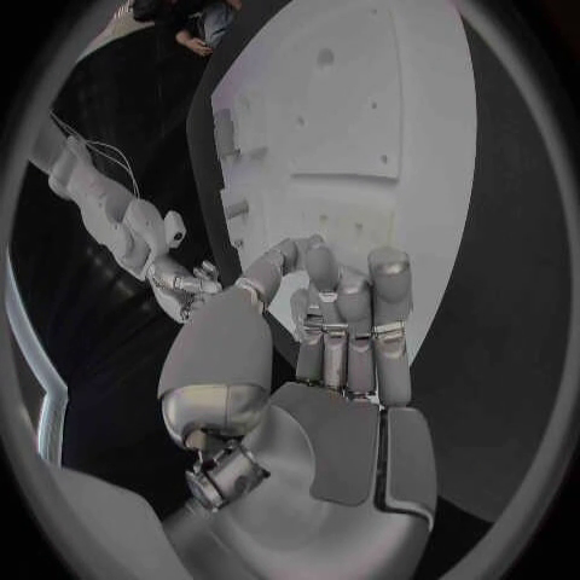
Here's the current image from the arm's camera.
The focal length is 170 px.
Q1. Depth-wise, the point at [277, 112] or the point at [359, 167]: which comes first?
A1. Going with the point at [359, 167].

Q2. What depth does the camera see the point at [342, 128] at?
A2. I'd say 3.8 inches.

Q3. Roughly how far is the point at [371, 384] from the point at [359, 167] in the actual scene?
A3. Close to 4.7 inches.

